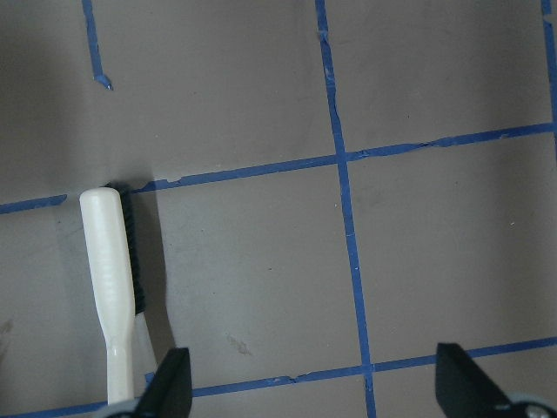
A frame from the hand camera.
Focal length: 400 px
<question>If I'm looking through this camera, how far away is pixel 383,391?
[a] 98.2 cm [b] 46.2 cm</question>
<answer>b</answer>
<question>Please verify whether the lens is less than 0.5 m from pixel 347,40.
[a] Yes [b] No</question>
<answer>a</answer>
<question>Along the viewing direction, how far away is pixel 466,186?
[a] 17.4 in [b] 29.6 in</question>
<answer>a</answer>
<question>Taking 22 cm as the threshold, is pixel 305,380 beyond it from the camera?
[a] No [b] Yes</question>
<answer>b</answer>
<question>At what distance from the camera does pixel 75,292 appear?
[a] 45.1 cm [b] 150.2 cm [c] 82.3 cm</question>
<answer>a</answer>
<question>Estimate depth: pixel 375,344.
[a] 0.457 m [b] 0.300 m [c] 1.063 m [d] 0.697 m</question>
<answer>a</answer>
